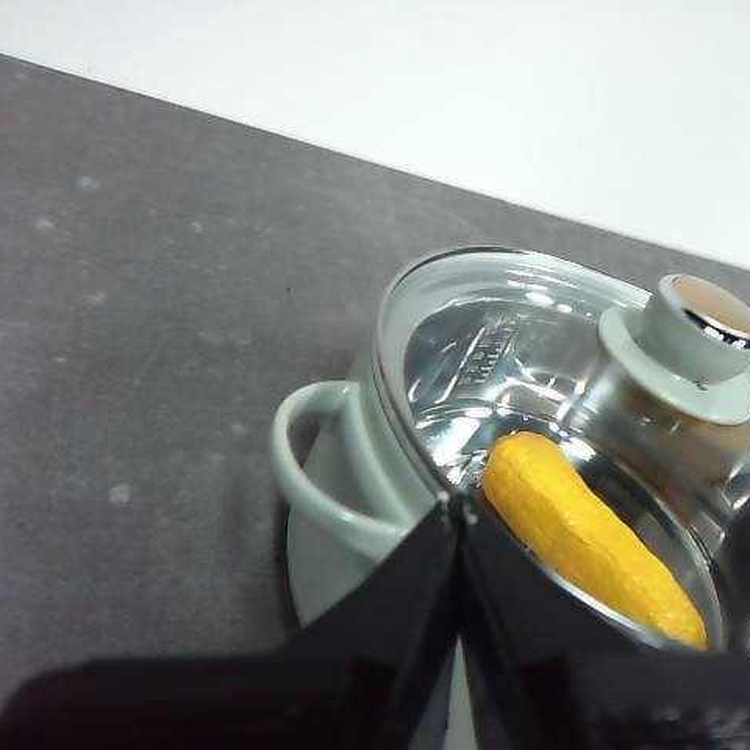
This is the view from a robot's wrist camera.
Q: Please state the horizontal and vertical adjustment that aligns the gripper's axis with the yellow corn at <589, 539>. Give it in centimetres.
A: It's 5.8 centimetres to the right and 10.3 centimetres down in the gripper's frame.
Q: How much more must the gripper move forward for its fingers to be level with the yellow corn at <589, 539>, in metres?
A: Approx. 0.149 metres.
